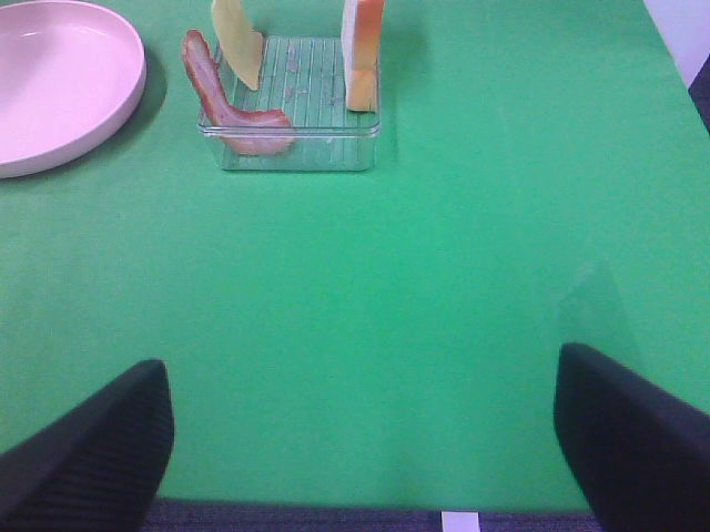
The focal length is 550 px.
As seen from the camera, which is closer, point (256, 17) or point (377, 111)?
point (377, 111)

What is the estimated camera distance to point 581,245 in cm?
39.7

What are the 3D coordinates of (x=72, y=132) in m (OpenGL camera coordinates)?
(-0.228, 0.092, -0.453)

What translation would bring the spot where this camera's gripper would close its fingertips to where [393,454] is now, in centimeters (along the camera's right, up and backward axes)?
(2.2, -8.7, -19.6)

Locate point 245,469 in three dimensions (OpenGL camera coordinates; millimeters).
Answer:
(-61, -125, -312)

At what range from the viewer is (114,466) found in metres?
0.09

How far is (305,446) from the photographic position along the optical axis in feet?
1.05

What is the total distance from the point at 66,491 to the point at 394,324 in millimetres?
291

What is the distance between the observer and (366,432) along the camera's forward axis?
0.32 m

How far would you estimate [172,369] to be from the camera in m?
0.34

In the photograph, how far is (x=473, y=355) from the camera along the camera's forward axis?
35.0 centimetres

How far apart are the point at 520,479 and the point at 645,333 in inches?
5.10

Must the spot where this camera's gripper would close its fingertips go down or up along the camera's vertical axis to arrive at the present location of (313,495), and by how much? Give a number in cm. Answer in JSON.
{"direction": "down", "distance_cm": 10.5}

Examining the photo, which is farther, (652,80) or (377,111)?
(652,80)

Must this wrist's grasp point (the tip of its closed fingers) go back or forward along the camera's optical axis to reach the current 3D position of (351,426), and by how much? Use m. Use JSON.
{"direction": "forward", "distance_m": 0.205}

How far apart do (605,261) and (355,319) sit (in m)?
0.18

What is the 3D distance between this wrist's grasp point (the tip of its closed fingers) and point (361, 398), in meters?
0.22

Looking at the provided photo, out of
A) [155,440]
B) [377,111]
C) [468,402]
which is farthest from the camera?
[377,111]

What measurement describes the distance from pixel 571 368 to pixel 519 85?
429 millimetres

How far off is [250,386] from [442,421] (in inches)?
4.61

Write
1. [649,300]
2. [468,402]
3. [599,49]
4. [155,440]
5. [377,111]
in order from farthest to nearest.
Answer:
[599,49] → [377,111] → [649,300] → [468,402] → [155,440]

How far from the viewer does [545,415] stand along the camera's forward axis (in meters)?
0.33

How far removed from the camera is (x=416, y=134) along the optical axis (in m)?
0.46

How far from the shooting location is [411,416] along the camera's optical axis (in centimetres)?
32.9

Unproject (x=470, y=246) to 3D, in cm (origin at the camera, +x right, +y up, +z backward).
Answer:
(8.3, 0.0, -39.7)

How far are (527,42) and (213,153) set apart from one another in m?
0.31

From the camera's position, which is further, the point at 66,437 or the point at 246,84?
the point at 246,84
